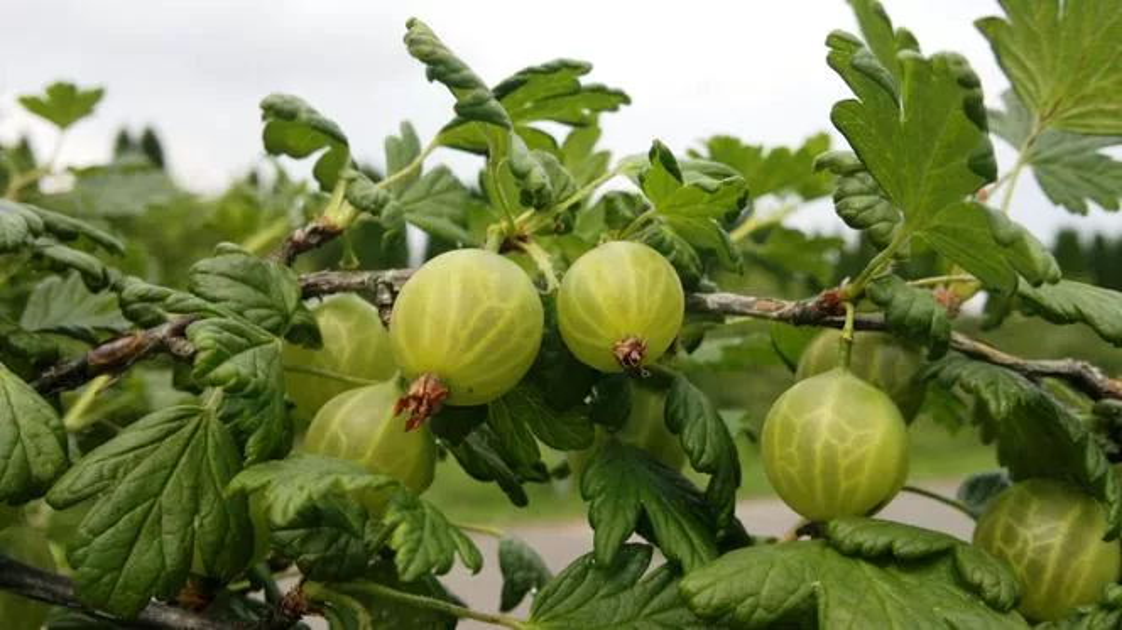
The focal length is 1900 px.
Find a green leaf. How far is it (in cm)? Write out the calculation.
Location: (159, 512)
Endpoints: (97, 607), (220, 423)
Size in pixels = √((220 − 97)² + (607 − 423)²) = 221 px
True size ≈ 2.9 cm
Distance from the camera = focal length × true size / size in pixels = 1900 × 2.9 / 221 = 24.9 cm
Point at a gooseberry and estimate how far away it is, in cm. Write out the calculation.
Location: (463, 331)
Endpoints: (408, 424), (509, 260)
Size in pixels = √((509 − 408)² + (424 − 260)²) = 193 px
True size ≈ 2.5 cm
Distance from the camera = focal length × true size / size in pixels = 1900 × 2.5 / 193 = 24.6 cm
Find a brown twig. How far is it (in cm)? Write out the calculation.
Location: (119, 355)
Endpoints: (32, 385), (196, 318)
Size in pixels = √((196 − 32)² + (385 − 318)²) = 177 px
True size ≈ 2.5 cm
Distance from the camera = focal length × true size / size in pixels = 1900 × 2.5 / 177 = 26.8 cm
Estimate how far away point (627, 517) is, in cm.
25.5
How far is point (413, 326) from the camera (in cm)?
24.9
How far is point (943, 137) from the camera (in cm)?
24.1
